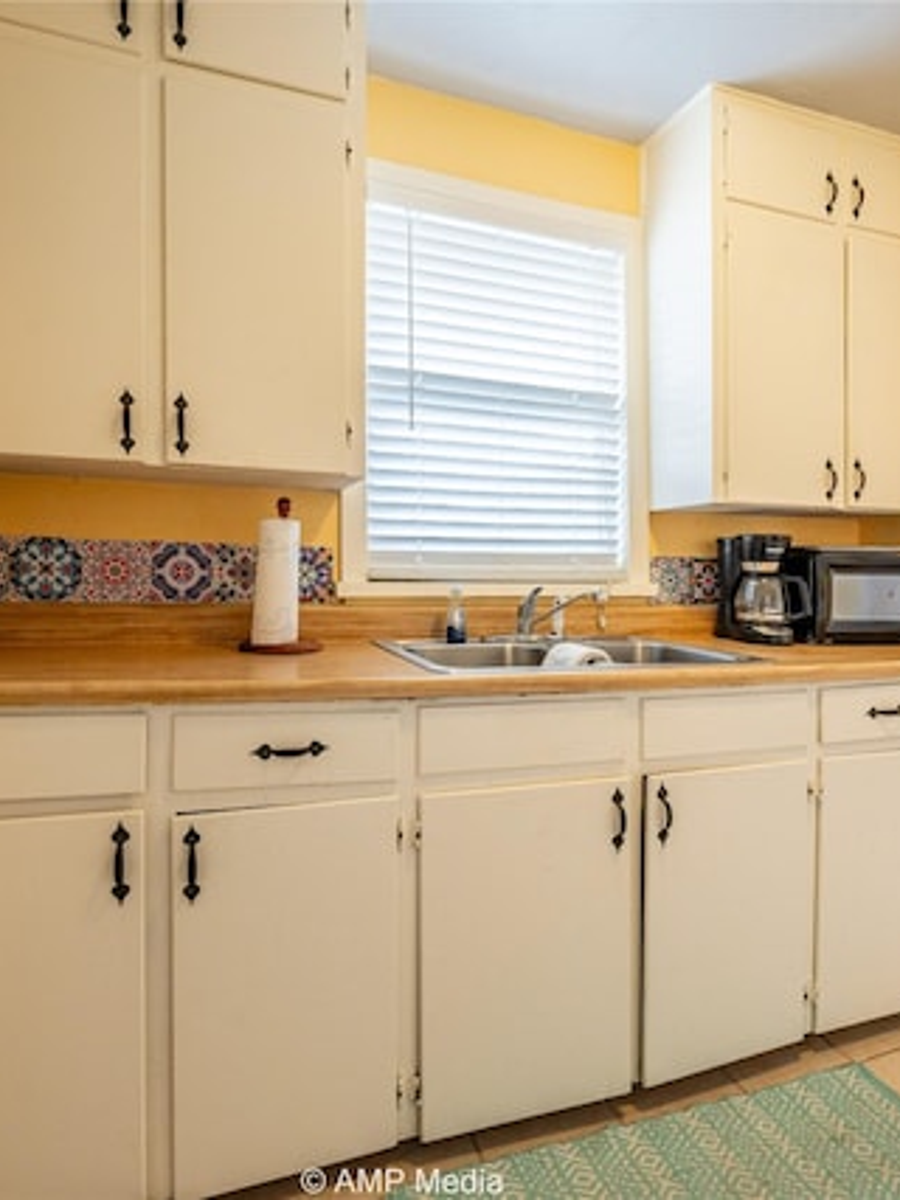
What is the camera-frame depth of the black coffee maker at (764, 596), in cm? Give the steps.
Opposite edges: (764, 534), (764, 644)
Actual span parallel to the image plane ≈ 33.5 cm
Span in pixels = 644 - 534 = 110 px
Focal length ≈ 710 px
Depth = focal length × actual span / span in pixels = 710 × 33.5 / 110 = 216.2 cm
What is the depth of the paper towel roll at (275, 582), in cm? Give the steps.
Opposite edges: (278, 516), (275, 646)
Actual span parallel to the image plane ≈ 30.4 cm
Span in pixels = √((278 - 275)² + (646 - 516)²) = 130 px
Depth = focal length × actual span / span in pixels = 710 × 30.4 / 130 = 166.0 cm
